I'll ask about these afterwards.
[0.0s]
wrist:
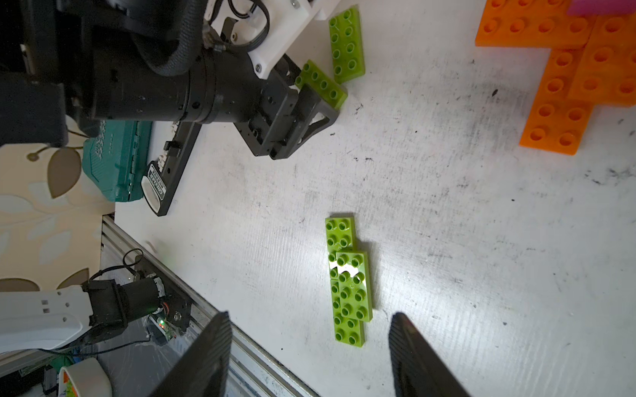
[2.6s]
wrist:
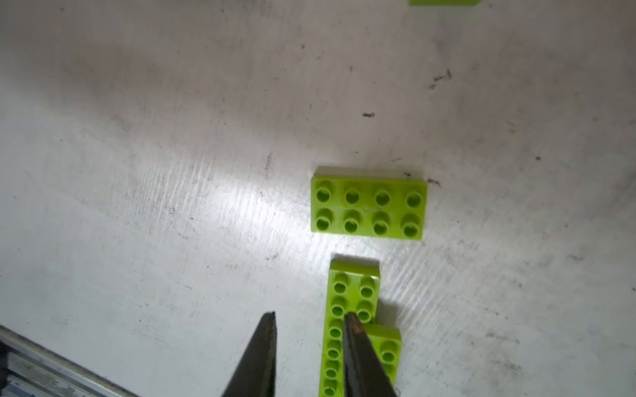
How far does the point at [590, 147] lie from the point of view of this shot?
Around 5 inches
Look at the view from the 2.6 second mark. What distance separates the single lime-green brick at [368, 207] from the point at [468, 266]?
Around 3 inches
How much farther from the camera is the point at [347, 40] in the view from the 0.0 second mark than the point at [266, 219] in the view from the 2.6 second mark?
3 inches
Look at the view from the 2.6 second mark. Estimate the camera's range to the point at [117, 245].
Around 7 inches
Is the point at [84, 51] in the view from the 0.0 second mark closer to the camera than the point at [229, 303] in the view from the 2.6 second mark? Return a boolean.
True
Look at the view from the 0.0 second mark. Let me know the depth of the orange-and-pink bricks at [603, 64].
Around 6 inches
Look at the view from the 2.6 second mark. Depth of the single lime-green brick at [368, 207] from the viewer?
Around 6 inches
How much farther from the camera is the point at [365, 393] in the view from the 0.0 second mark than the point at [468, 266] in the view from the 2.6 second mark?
5 inches
